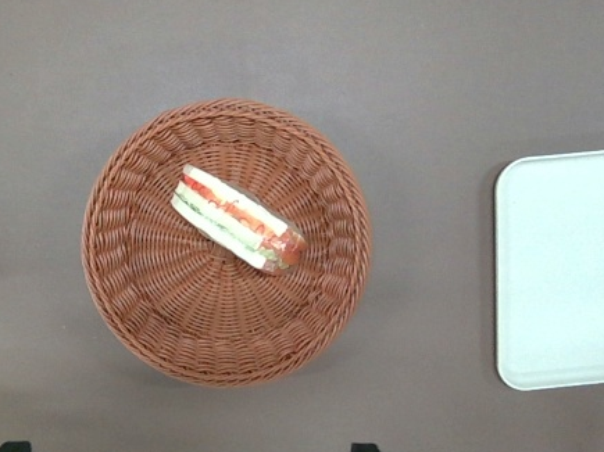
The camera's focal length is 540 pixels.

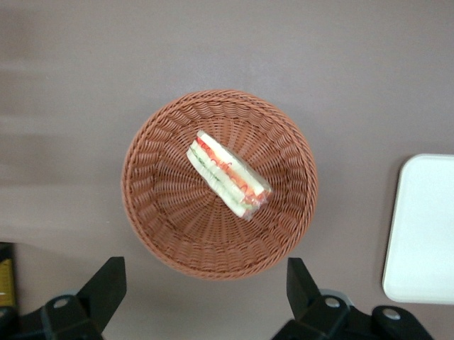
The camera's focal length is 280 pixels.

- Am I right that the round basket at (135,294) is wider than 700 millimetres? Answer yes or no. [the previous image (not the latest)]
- No
